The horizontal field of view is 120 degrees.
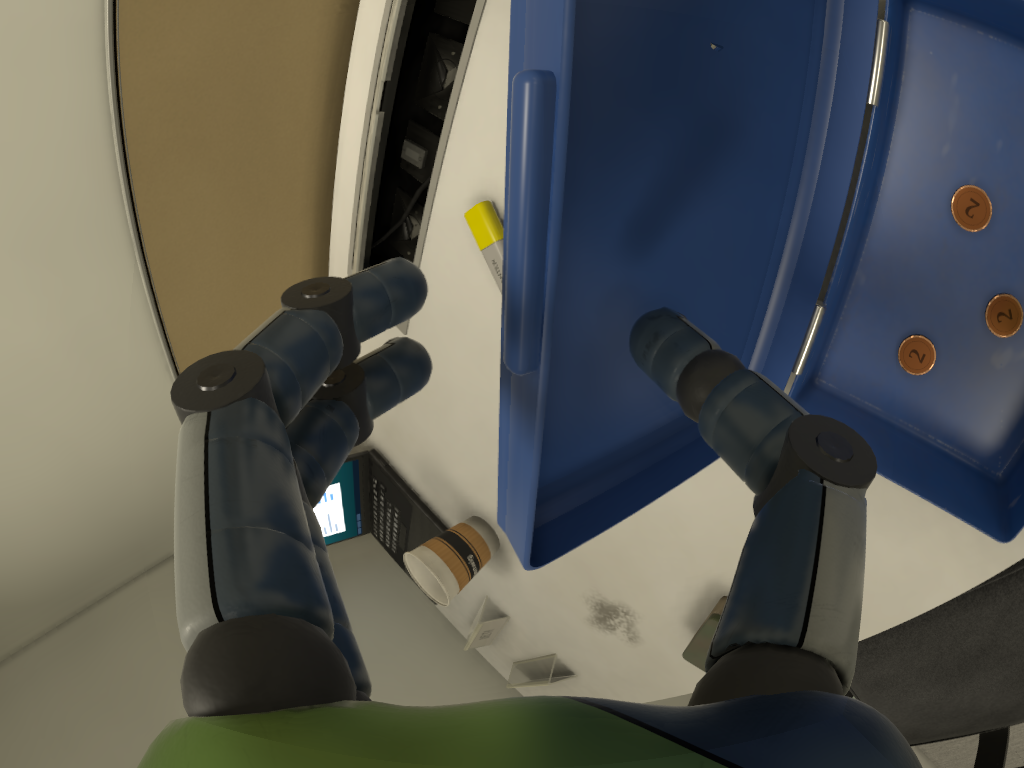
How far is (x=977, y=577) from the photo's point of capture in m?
0.215

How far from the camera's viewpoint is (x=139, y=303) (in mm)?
511

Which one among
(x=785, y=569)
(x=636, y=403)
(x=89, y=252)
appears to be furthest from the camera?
(x=89, y=252)

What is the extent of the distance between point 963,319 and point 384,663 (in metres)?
1.129

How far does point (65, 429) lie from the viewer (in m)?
0.509

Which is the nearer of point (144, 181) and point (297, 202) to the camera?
point (144, 181)

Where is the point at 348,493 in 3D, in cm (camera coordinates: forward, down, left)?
(86.3, 20.4, 30.5)

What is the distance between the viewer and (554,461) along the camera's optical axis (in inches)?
7.40

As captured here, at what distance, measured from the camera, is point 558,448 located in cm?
18.5

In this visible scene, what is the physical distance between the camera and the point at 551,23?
0.075m

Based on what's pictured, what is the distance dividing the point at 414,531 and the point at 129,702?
2.634 ft

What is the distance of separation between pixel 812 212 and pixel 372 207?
0.500 meters

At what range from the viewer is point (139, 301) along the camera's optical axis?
510 millimetres

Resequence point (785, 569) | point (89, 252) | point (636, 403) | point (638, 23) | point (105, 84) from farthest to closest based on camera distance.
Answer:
point (89, 252)
point (105, 84)
point (636, 403)
point (638, 23)
point (785, 569)

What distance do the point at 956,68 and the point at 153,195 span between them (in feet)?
2.175

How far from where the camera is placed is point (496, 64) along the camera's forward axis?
0.326m

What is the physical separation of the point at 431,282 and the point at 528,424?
0.399 metres

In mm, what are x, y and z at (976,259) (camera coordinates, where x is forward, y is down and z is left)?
(167, -65, -243)

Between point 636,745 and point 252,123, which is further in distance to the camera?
point 252,123

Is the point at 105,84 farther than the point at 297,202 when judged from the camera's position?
No

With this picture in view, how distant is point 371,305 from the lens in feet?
0.339

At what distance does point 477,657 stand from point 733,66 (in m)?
1.156

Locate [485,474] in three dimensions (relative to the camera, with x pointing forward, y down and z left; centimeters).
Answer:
(59.5, 11.1, 3.3)
